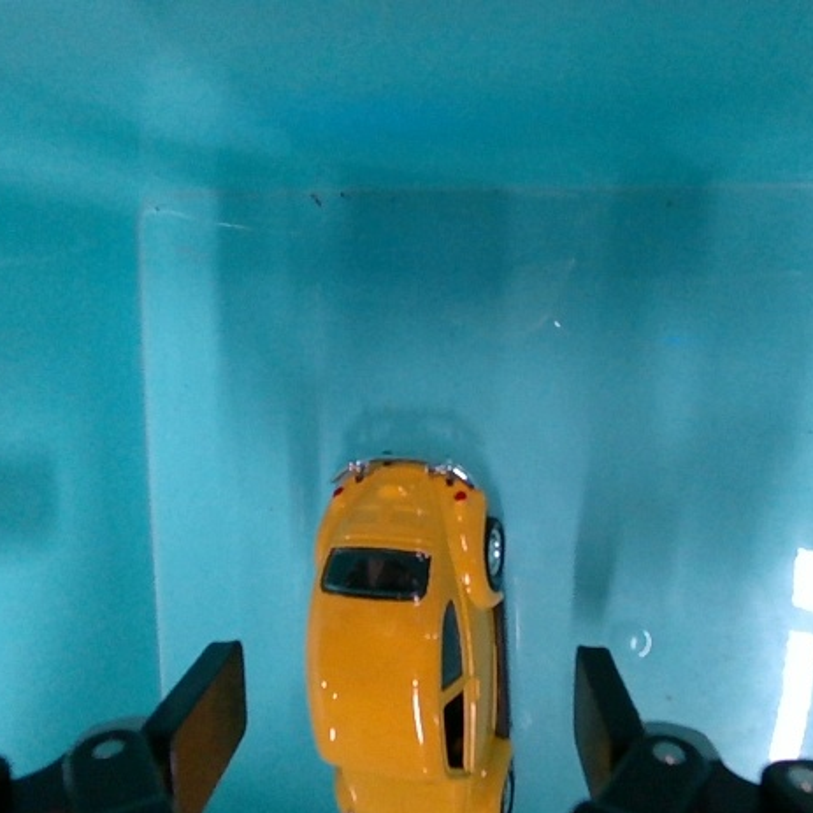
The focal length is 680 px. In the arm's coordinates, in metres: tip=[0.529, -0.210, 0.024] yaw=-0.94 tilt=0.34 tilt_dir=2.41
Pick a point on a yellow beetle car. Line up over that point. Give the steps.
Yellow beetle car: at (406, 659)
Going straight down, the gripper lands at: (414, 671)
Error right in the image ≈ 0.003 m
Error up in the image ≈ 0.010 m
Image right, in the arm's axes = (cos(yaw), sin(yaw)) = (cos(-0.94), sin(-0.94)) = (0.590, -0.808)
Image up, in the arm's axes = (-sin(yaw), cos(yaw)) = (0.808, 0.590)
Move = error right · image right + error up · image up = 0.003 · (0.590, -0.808) + 0.010 · (0.808, 0.590) = (0.010, 0.003) m
Target = tip + move = (0.529, -0.210) + (0.010, 0.003) = (0.539, -0.207) m
Distance to move = √(0.010² + 0.003²) = 0.010 m
Lined up to begin with (within 0.02 m)? 0.010 < 0.02, so yes
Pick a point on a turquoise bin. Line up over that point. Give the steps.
Turquoise bin: at (736, 441)
Going straight down, the gripper lands at: (414, 671)
Error right in the image ≈ 0.070 m
Error up in the image ≈ 0.055 m
Image right, in the arm's axes = (cos(yaw), sin(yaw)) = (cos(-0.94), sin(-0.94)) = (0.590, -0.808)
Image up, in the arm's axes = (-sin(yaw), cos(yaw)) = (0.808, 0.590)
Move = error right · image right + error up · image up = 0.070 · (0.590, -0.808) + 0.055 · (0.808, 0.590) = (0.086, -0.024) m
Target = tip + move = (0.529, -0.210) + (0.086, -0.024) = (0.615, -0.234) m
Distance to move = √(0.086² + (-0.024)²) = 0.089 m
Lined up to begin with (within 0.02 m)? 0.089 ≥ 0.02, so no
